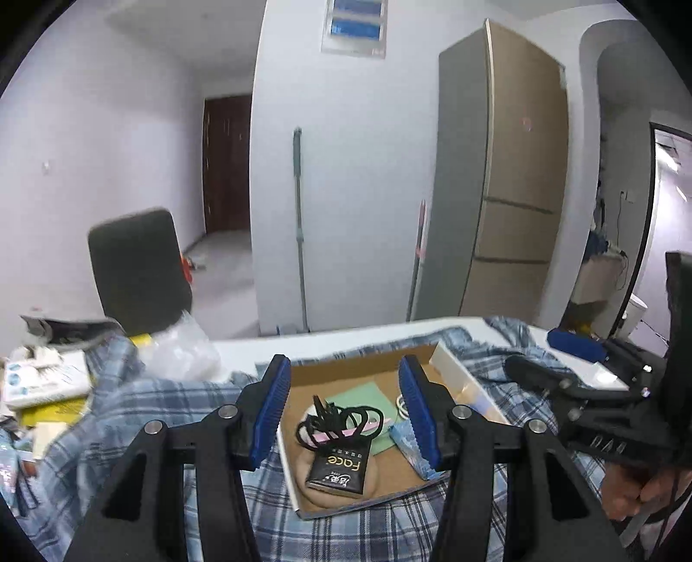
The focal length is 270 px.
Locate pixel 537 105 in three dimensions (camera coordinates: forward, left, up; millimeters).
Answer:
(669, -796, 772)

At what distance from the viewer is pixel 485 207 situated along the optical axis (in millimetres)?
875

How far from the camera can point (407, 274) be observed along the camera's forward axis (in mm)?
1495

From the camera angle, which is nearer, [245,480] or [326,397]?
[245,480]

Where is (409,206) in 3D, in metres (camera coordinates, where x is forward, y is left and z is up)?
(1.322, -0.338, 0.452)

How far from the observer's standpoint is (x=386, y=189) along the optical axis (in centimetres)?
126.4

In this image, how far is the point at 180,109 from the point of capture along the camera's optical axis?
211.4cm

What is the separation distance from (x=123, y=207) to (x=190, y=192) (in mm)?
1541

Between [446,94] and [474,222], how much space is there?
2.309ft

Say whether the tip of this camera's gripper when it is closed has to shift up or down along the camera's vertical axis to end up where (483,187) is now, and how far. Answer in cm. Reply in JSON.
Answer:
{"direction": "up", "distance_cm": 43.4}

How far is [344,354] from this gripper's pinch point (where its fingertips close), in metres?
0.278

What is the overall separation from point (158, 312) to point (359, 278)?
3.344ft

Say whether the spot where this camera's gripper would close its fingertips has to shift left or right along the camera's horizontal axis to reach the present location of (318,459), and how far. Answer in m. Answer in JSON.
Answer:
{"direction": "left", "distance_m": 0.023}

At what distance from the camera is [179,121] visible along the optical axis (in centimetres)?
216.9

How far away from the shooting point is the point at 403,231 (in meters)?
1.379

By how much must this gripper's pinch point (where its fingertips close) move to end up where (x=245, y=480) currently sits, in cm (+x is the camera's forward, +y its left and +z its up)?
(6.9, 9.8, -15.1)

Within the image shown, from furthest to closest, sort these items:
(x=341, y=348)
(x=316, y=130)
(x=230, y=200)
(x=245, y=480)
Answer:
(x=230, y=200)
(x=316, y=130)
(x=341, y=348)
(x=245, y=480)

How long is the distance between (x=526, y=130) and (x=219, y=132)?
3.751 m

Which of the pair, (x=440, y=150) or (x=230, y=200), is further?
(x=230, y=200)

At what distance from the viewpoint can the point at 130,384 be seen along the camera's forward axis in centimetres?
21.2

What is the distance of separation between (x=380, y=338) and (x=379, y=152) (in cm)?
106.3

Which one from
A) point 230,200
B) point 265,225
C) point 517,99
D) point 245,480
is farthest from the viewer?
point 230,200

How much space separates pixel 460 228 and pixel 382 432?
101.4 cm

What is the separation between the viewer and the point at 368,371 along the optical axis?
0.351m

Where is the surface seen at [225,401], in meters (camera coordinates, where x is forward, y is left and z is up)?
(0.260, 0.135, -0.123)

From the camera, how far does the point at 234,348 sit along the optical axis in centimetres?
39.8

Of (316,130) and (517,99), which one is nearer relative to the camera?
(517,99)
